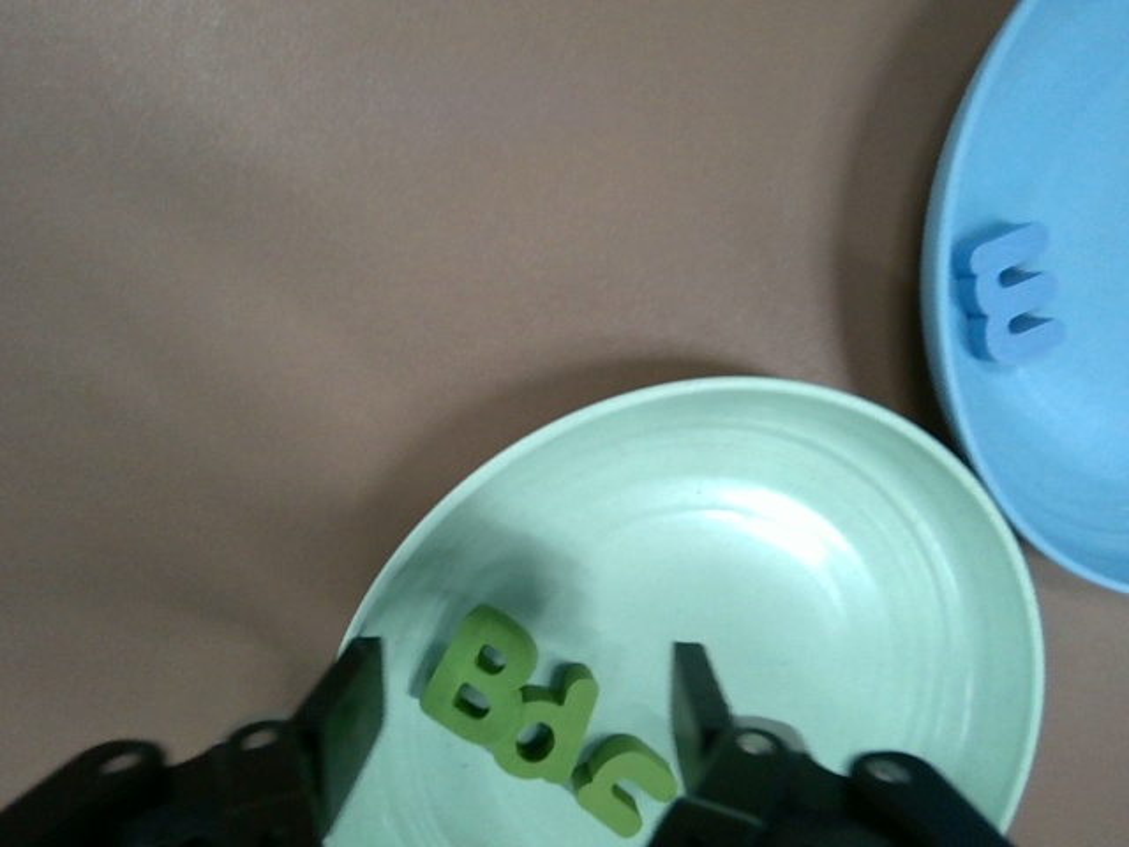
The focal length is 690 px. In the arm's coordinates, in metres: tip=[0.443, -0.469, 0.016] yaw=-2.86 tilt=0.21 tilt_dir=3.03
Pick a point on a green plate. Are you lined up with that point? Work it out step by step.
Green plate: pixel (773, 521)
Spot straight below the gripper: (523, 676)
Error right in the picture ≈ 0.072 m
Error up in the picture ≈ 0.031 m
Picture right, in the arm's axes = (cos(yaw), sin(yaw)) = (cos(-2.86), sin(-2.86)) = (-0.961, -0.278)
Picture up, in the arm's axes = (-sin(yaw), cos(yaw)) = (0.278, -0.961)
Move = error right × picture right + error up × picture up = 0.072 × (-0.961, -0.278) + 0.031 × (0.278, -0.961) = (-0.061, -0.050) m
Target = tip + move = (0.443, -0.469) + (-0.061, -0.050) = (0.382, -0.519) m
Length of the move = √((-0.061)² + (-0.050)²) = 0.079 m
Lined up (within 0.02 m)? 0.079 ≥ 0.02, so no
